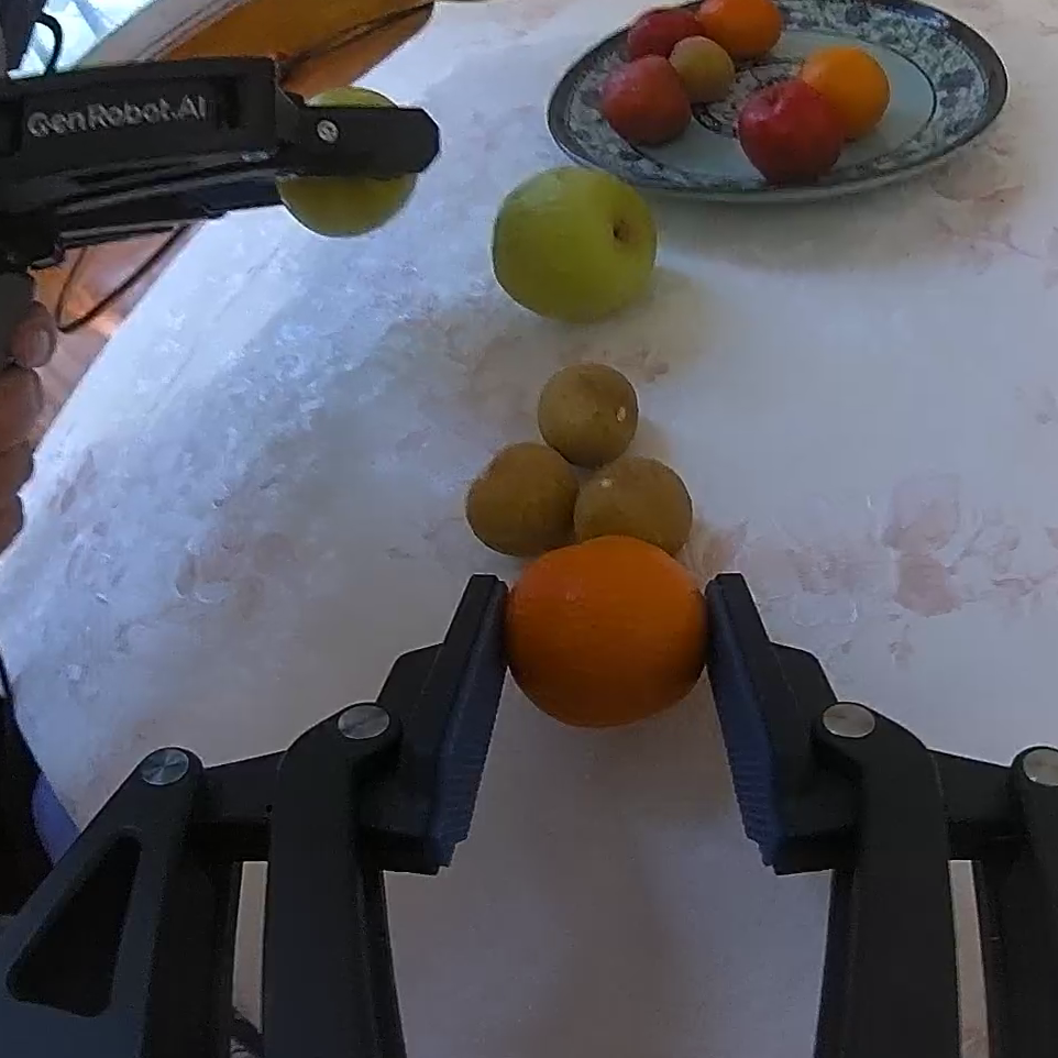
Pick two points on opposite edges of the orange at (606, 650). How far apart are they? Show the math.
Physical size ≈ 3.3 cm
Opposite edges: (606, 536), (606, 726)
Size in pixels = 726 - 536 = 190 px
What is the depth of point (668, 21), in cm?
23.8
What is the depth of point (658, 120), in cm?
21.7
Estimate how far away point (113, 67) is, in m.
0.081
